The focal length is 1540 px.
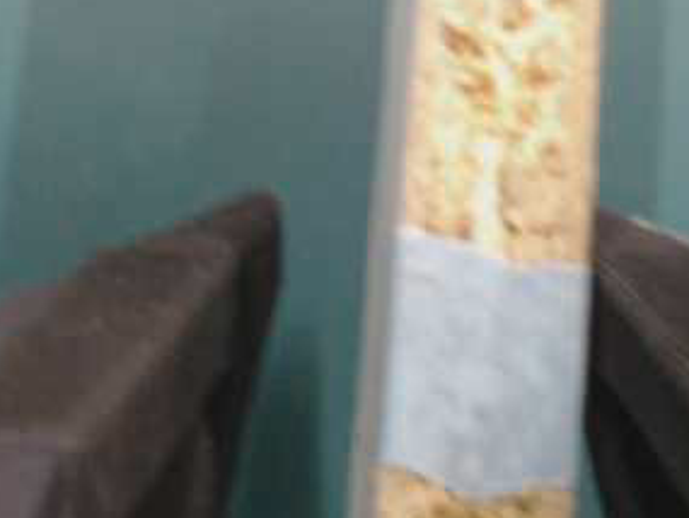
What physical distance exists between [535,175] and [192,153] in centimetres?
6.1

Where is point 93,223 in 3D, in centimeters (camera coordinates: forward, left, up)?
(14.9, 2.4, 0.3)

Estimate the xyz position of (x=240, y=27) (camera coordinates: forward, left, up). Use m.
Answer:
(0.150, 0.010, 0.023)

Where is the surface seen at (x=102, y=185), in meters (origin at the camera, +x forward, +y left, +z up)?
(0.149, 0.023, 0.007)

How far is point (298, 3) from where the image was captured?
15.0cm

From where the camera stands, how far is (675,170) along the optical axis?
15.7cm

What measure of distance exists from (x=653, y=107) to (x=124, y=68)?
2.13 inches

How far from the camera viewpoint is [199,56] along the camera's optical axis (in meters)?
0.15

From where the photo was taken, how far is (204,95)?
14.9 cm

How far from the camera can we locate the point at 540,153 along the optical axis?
0.09 meters

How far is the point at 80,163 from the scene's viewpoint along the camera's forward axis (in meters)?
0.15

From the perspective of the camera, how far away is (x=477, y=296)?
0.332 ft

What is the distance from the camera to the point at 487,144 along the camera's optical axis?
0.10 m

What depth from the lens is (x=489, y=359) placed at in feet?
0.33
